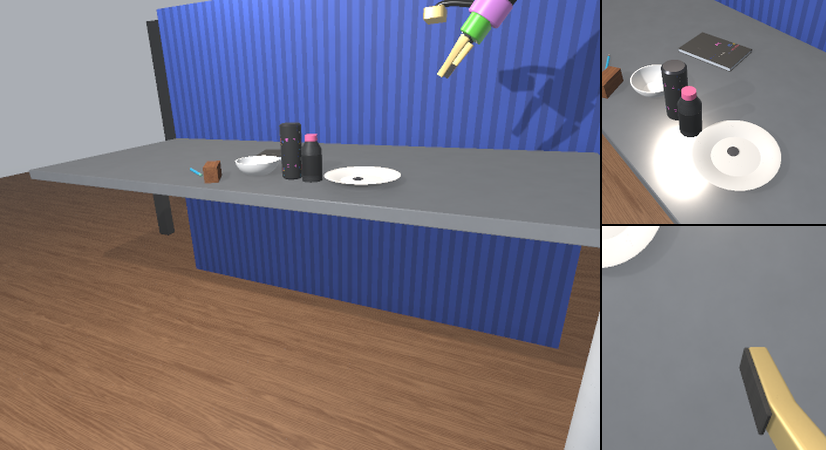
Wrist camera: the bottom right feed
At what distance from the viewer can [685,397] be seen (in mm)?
350

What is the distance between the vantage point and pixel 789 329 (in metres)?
0.353

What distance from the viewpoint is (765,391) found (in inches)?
3.88

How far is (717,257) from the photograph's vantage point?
325 mm

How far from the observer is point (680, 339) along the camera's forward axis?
336 mm

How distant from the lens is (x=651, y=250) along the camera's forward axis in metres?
0.312

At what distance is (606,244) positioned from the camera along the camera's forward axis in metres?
0.295

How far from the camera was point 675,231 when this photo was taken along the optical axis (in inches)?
12.29
